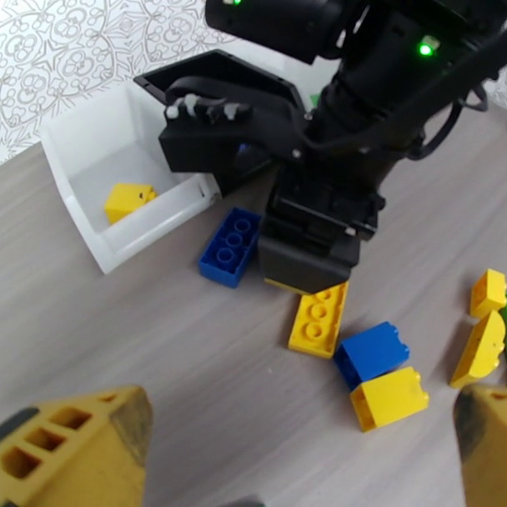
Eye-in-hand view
If the arm on the image's left takes whichever of the two is further left, which does it take, the yellow brick at pixel column 315, row 331 or the blue brick at pixel column 229, row 252?
the blue brick
If the blue brick at pixel column 229, row 252 and the yellow brick at pixel column 315, row 331 were packed in a box in reverse order from how the photo shows them, which side would the blue brick at pixel column 229, row 252 be on, right or left?
right
Were the photo reflected across its horizontal midline, where would the white bin at pixel column 102, row 145 end up, left or right?
left
